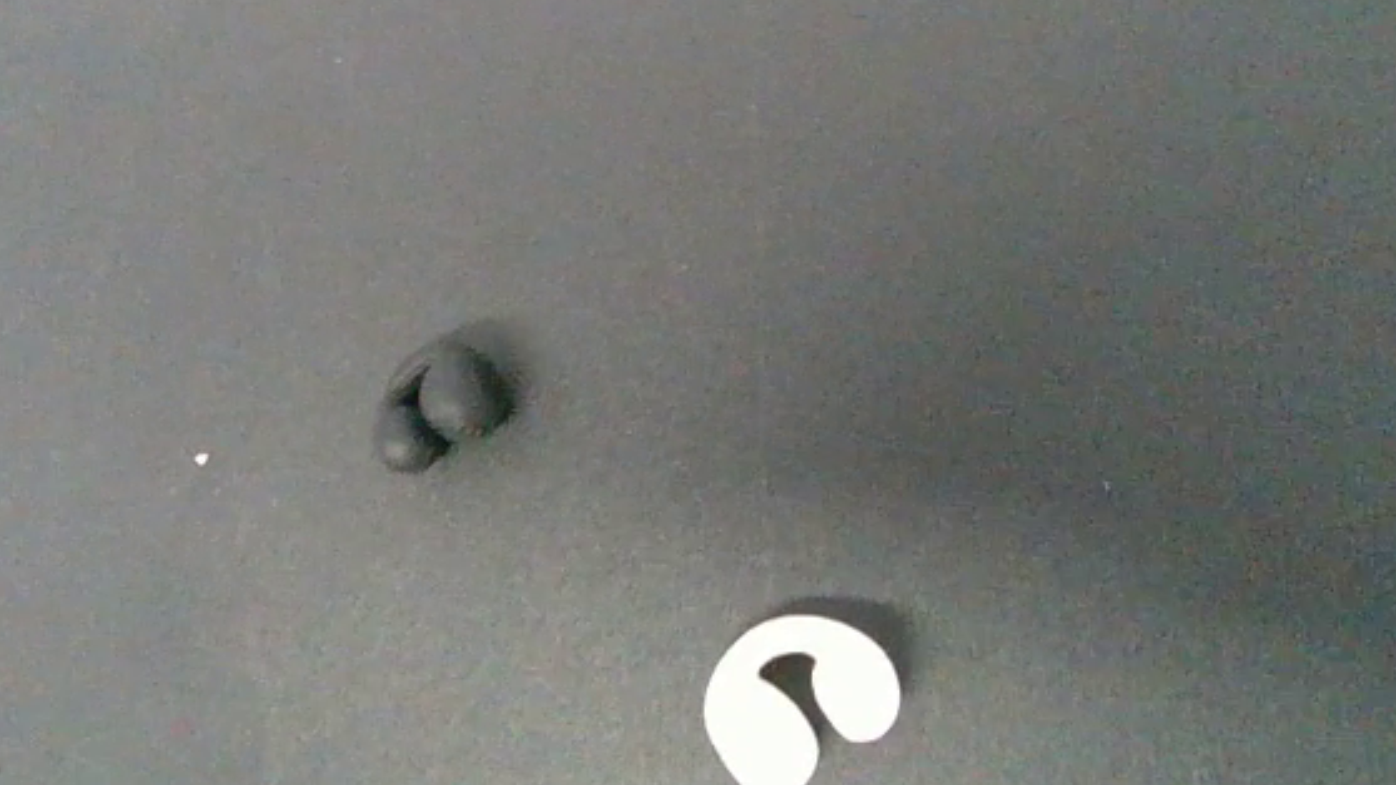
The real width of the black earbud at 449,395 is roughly 2.6cm.
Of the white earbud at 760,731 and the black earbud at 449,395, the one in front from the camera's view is the white earbud.
